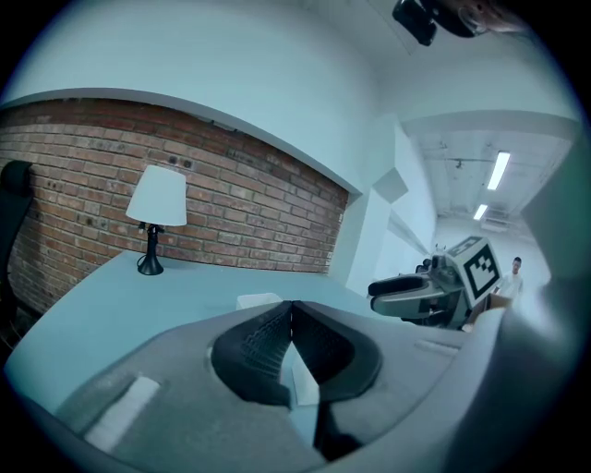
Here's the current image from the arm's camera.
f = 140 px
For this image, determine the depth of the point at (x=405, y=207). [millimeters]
1523 mm
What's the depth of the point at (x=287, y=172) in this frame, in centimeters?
75.6 cm
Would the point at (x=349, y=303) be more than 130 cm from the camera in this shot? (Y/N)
N
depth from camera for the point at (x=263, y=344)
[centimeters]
7.0 cm
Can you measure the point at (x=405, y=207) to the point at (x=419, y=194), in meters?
0.898 m
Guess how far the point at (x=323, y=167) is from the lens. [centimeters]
74.4 cm
